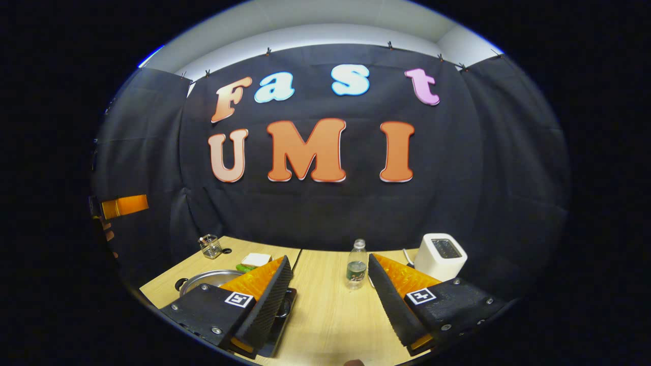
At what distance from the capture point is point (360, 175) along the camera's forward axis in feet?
2.255

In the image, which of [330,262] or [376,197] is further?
[376,197]

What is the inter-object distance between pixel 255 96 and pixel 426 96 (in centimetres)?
88.7

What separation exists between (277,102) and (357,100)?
37.0 centimetres

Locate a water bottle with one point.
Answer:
[356,265]

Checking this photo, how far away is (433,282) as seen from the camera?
77 mm

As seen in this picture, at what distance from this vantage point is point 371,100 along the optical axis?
631mm

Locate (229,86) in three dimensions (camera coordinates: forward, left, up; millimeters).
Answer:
(640, 556, 658)

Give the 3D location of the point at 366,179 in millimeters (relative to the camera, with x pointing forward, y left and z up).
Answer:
(687, -177, 39)

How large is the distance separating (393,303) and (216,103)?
108.8cm

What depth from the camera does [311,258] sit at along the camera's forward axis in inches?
24.74

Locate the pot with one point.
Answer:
(208, 279)

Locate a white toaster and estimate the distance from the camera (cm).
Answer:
(441, 256), 34.0 cm

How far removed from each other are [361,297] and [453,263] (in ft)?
0.996

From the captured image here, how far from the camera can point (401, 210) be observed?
691mm

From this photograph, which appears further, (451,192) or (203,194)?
(203,194)

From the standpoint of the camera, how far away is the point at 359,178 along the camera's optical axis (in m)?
0.690

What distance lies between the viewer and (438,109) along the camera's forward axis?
59.8 centimetres

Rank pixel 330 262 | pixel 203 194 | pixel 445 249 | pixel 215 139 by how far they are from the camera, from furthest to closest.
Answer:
pixel 203 194 > pixel 215 139 > pixel 330 262 > pixel 445 249

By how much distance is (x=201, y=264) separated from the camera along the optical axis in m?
0.464
